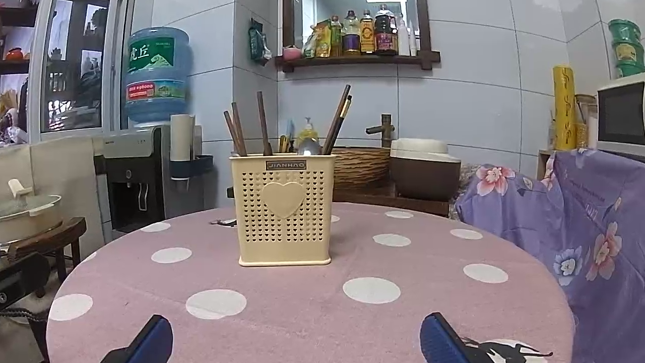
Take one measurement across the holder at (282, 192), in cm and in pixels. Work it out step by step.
Real size ≈ 12.9 cm
Edges: (235, 211), (330, 208)
Apparent size = √((330 - 235)² + (211 - 208)²) = 95 px
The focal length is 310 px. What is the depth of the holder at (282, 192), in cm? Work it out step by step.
Depth = focal length × real size / apparent size = 310 × 12.9 / 95 = 42.1 cm
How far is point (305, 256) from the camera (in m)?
0.44
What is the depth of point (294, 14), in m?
1.30
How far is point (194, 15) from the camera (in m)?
1.07
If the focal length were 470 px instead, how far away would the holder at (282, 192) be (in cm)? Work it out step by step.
Depth = focal length × real size / apparent size = 470 × 12.9 / 95 = 63.8 cm
